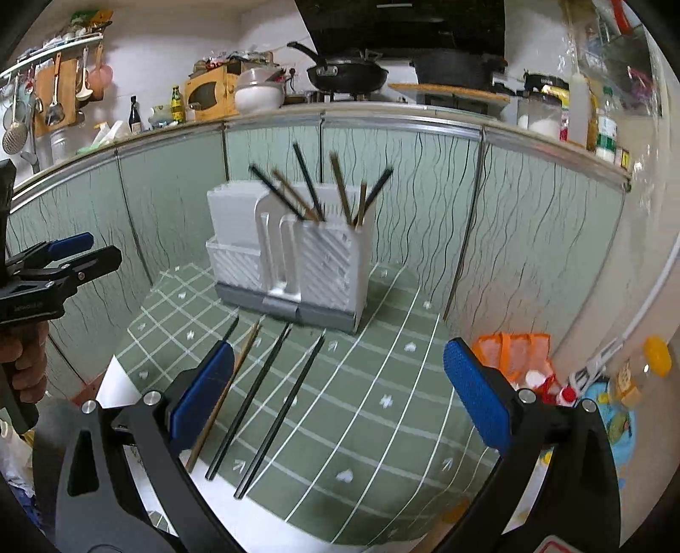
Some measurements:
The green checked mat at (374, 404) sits 26.8 cm from the camera.
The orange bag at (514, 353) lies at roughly 54.2 cm from the camera.
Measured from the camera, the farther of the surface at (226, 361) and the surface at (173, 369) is the surface at (173, 369).
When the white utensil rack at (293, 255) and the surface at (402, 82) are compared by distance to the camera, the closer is the white utensil rack at (293, 255).
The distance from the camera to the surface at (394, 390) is 28.3 cm.
